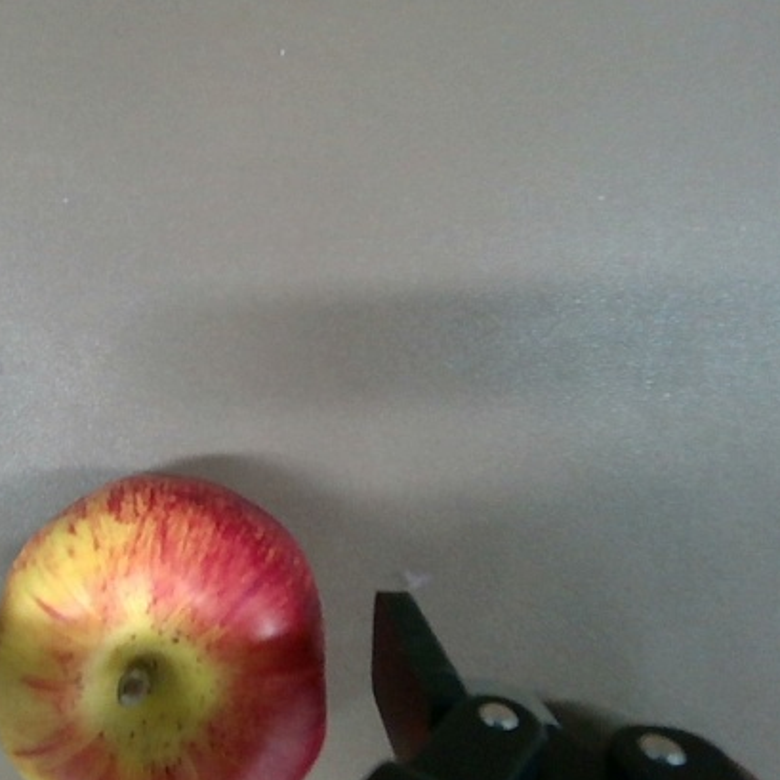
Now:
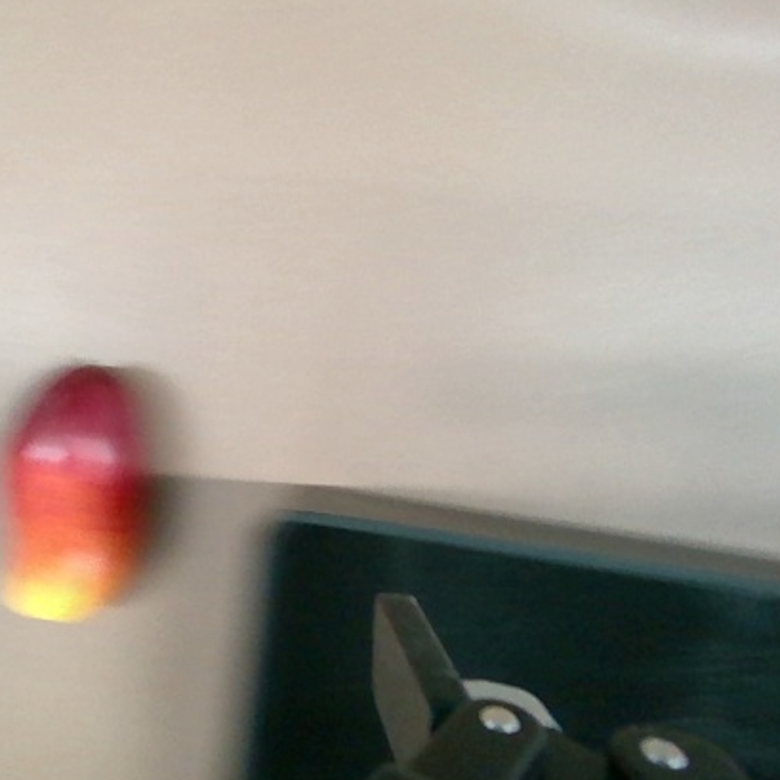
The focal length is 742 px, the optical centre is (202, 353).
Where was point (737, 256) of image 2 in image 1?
out of view
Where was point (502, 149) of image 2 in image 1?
out of view
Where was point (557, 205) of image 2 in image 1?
out of view
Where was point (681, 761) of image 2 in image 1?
on the gripper
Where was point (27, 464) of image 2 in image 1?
out of view
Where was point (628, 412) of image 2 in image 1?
out of view
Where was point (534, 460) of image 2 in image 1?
out of view
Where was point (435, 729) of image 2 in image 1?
on the gripper
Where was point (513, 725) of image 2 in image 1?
on the gripper
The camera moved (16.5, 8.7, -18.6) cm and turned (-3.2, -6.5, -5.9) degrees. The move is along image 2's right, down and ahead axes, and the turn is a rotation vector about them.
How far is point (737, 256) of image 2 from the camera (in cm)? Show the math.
Match in image 1: out of view, so can't triangulate
Depth by eye: about 32.8 cm
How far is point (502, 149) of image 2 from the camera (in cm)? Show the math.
Match in image 1: out of view, so can't triangulate
Depth by eye: about 34.3 cm
